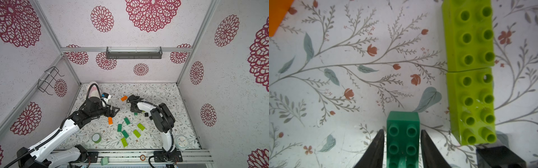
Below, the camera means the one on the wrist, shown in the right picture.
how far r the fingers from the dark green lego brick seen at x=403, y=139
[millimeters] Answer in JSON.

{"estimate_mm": 13}

